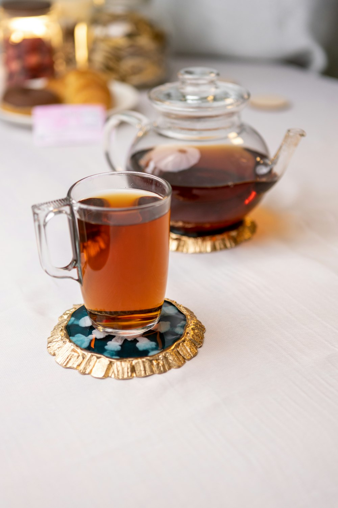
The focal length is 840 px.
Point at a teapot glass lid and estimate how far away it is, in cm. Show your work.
Location: (199, 93)
Edge pixels: (148, 93), (248, 93)
Size in the image = 248 - 148 = 100 px
Real size ~ 8.9 cm
Distance from the camera = focal length * real size / size in the image = 840 * 8.9 / 100 = 74.8 cm
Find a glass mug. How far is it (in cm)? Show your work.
Location: (114, 247)
Edge pixels: (103, 172), (129, 334)
Size in the image = sqrt((129 - 103)**2 + (334 - 172)**2) = 164 px
Real size ~ 12.0 cm
Distance from the camera = focal length * real size / size in the image = 840 * 12.0 / 164 = 61.5 cm
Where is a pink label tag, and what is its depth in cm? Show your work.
Location: (67, 124)
Edge pixels: (33, 127), (104, 120)
Size in the image = sqrt((104 - 33)**2 + (127 - 120)**2) = 71 px
Real size ~ 9.4 cm
Distance from the camera = focal length * real size / size in the image = 840 * 9.4 / 71 = 111.2 cm
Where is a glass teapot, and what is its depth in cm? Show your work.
Location: (204, 151)
Edge pixels: (149, 91), (254, 206)
Size in the image = sqrt((254 - 149)**2 + (206 - 91)**2) = 156 px
Real size ~ 13.9 cm
Distance from the camera = focal length * real size / size in the image = 840 * 13.9 / 156 = 74.8 cm
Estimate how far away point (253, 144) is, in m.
0.769
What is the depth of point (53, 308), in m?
0.686
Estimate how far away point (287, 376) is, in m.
0.610
